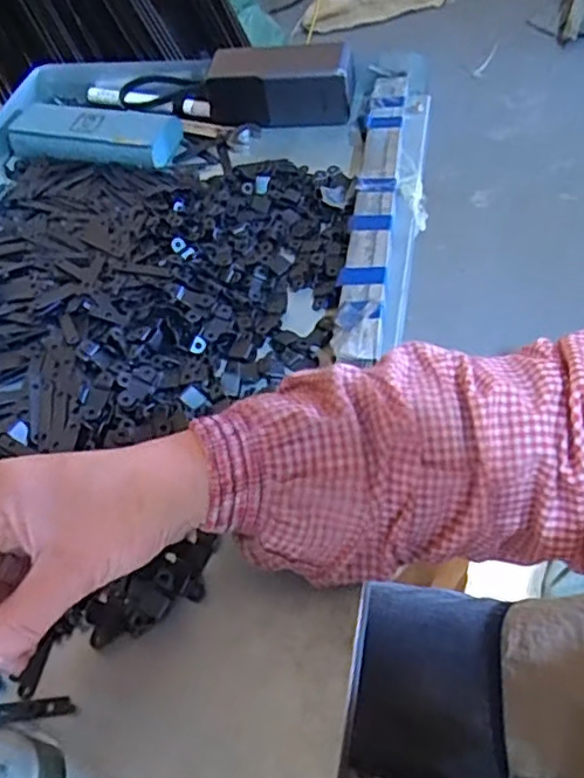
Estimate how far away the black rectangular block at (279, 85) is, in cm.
60.9
